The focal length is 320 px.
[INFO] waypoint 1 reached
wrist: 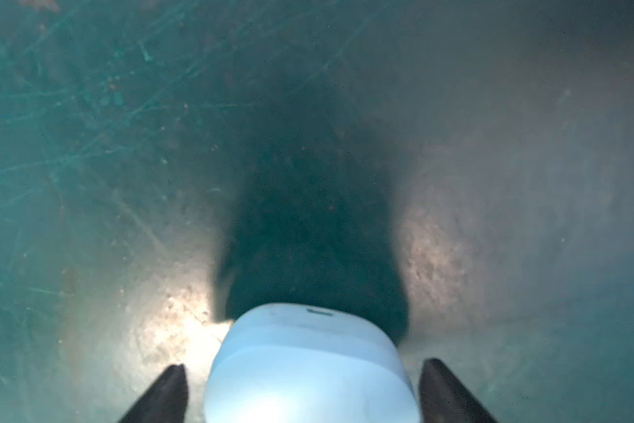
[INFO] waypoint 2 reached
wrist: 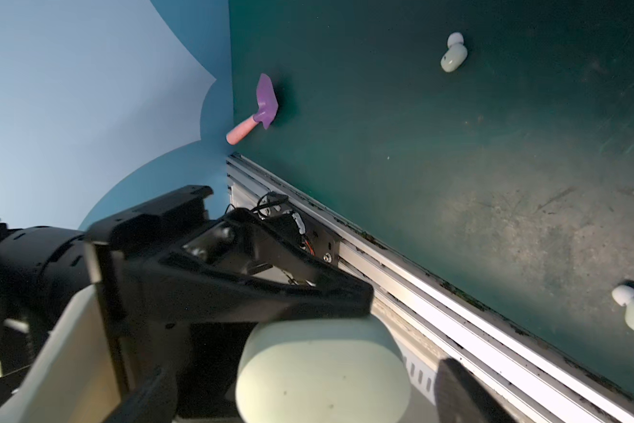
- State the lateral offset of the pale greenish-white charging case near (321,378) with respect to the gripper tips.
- Right: 4 mm.
